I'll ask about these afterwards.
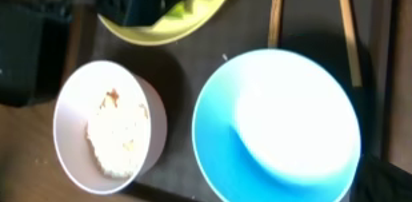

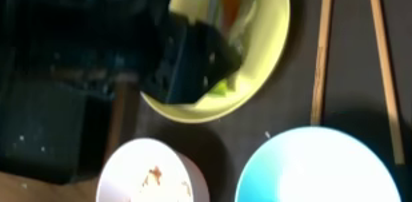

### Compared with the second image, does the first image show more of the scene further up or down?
down

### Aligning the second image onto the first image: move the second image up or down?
up

